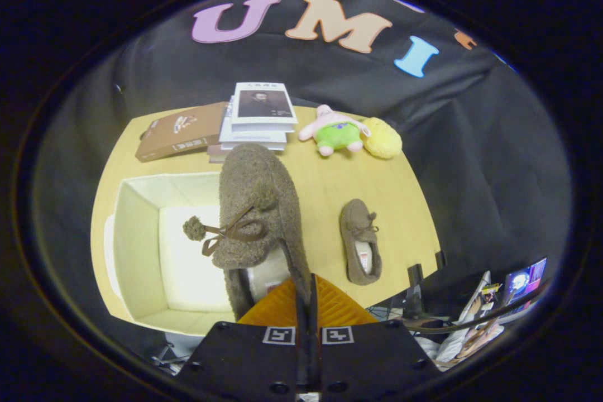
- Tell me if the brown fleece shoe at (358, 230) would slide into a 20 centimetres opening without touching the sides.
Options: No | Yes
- Yes
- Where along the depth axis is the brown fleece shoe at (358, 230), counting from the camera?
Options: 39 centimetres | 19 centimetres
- 39 centimetres
